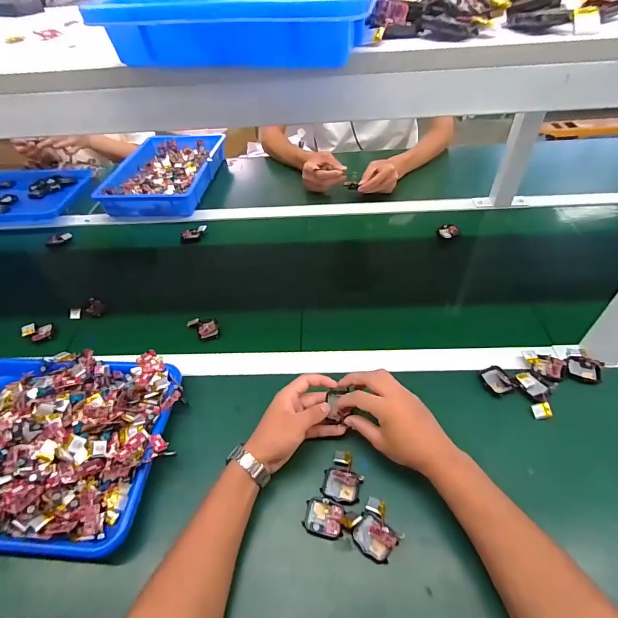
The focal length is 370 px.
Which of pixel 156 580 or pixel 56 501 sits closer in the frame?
pixel 156 580

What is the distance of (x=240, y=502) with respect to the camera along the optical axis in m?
0.42

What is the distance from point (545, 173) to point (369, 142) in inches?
18.38

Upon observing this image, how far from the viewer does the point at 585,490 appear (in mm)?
463

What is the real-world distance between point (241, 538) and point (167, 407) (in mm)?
197

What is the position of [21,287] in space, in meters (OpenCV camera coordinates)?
(-0.604, -0.046, 0.784)

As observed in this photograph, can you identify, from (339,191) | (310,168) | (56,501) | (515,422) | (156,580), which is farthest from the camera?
(339,191)

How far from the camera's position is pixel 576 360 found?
0.55 m

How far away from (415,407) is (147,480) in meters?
0.35

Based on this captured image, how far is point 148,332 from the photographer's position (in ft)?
2.31

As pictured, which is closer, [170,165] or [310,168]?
[310,168]

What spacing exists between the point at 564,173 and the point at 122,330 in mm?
1038

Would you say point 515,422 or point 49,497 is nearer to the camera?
point 49,497

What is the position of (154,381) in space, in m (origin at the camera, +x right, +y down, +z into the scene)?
(-0.226, 0.105, 0.550)

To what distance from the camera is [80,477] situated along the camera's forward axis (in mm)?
446

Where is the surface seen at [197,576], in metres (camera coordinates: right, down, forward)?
(-0.113, 0.270, 0.384)

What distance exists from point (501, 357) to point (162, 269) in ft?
2.08

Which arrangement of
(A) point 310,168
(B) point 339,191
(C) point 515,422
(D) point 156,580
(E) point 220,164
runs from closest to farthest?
1. (D) point 156,580
2. (C) point 515,422
3. (A) point 310,168
4. (B) point 339,191
5. (E) point 220,164

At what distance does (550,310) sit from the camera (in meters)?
0.61

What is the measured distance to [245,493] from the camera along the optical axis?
428 mm

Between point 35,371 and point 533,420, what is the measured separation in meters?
0.72

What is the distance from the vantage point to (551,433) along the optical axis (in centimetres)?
49.6

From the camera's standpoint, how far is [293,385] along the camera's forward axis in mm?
491
